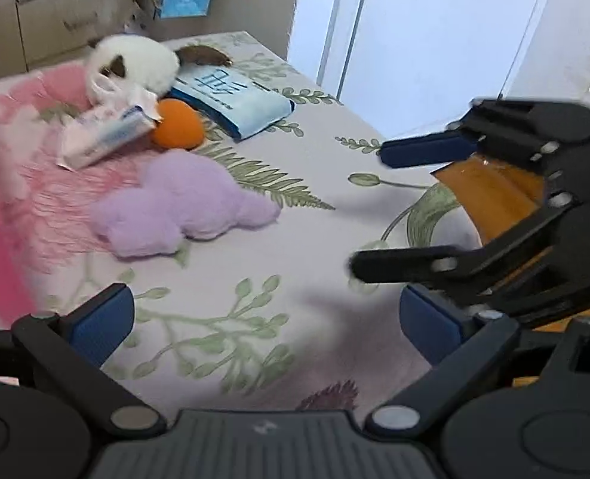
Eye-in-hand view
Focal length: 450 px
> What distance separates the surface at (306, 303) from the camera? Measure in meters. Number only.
0.289
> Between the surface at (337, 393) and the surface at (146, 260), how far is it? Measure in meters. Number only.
0.149
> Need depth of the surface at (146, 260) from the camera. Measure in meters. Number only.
0.284
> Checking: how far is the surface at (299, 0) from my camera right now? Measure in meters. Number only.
0.654
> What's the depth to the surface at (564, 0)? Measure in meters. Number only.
1.057
